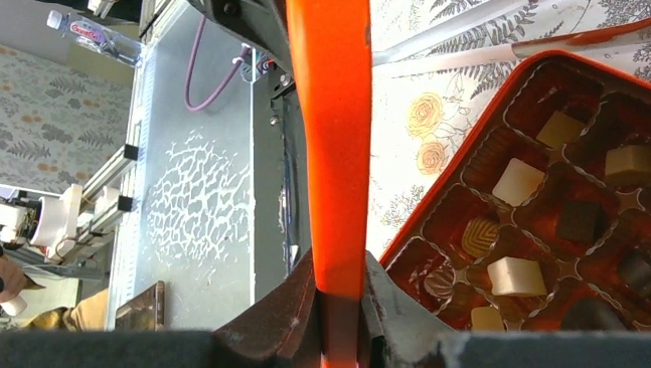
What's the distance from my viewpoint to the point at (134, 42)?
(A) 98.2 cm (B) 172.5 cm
A
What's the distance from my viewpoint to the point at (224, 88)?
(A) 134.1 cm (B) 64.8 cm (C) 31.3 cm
B
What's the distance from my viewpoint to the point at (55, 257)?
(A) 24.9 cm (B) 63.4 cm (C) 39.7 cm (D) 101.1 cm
D
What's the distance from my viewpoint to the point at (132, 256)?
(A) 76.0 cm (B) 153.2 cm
A
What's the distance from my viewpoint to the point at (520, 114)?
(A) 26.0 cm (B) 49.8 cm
A
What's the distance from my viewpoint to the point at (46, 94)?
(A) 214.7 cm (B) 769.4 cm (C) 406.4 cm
A
